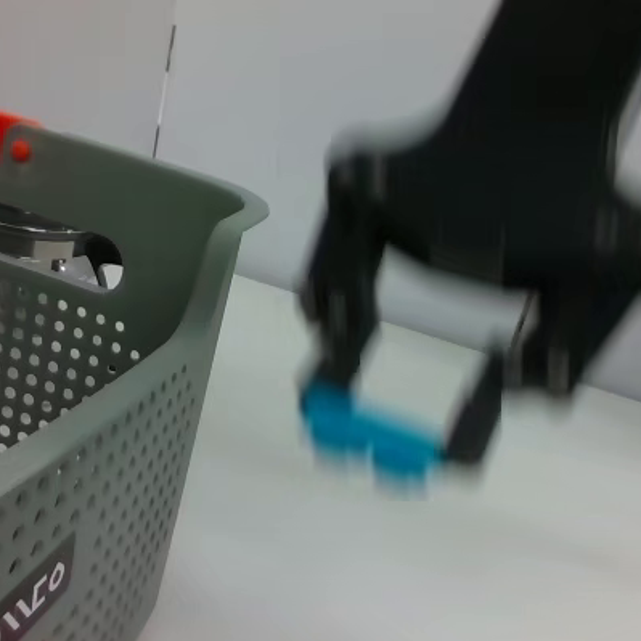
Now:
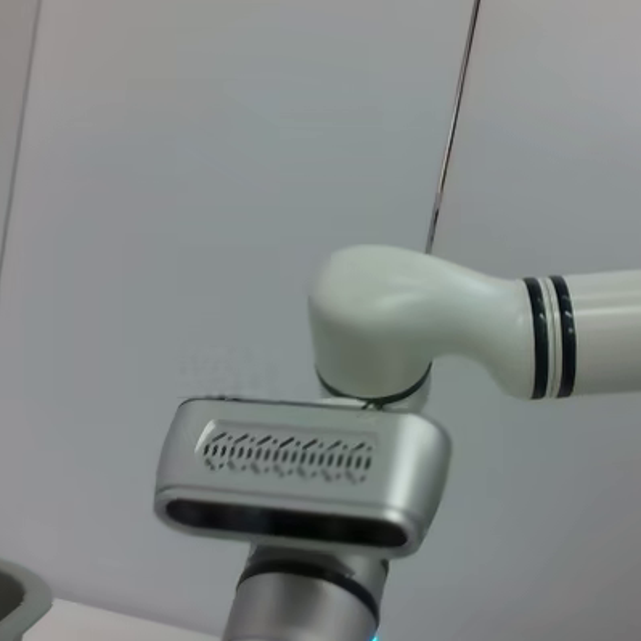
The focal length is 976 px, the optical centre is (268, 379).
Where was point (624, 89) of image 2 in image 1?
out of view
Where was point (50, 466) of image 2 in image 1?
[231, 144]
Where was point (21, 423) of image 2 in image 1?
[205, 97]
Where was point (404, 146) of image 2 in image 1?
out of view
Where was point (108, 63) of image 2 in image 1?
out of view
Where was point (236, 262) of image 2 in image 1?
out of view
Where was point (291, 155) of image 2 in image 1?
out of view
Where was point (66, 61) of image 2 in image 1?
out of view
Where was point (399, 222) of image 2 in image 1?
out of view
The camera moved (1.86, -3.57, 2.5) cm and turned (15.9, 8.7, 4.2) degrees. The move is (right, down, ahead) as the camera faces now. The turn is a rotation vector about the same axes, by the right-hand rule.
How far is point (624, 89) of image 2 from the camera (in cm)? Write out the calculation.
Same point in image 1: out of view, so can't triangulate
Depth by eye ~ 81.5 cm
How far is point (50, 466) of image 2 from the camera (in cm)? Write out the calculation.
Same point in image 1: (231, 144)
Lens distortion: small
Corrected for the turn = (231, 144) rotated by (-15.9, -8.7, -4.2) degrees = (76, 427)
Parallax in y = 427 - 466 = -39 px
Pixels from centre = 427 - 379 = 48 px
Depth = (focal length * move down - pixels from centre * move ahead) / parallax = (976 * (-3.57) - 48 * 2.5) / (-39) = (-3484.32 - 120) / (-39) = -3604.32 / (-39) = 92.4 cm
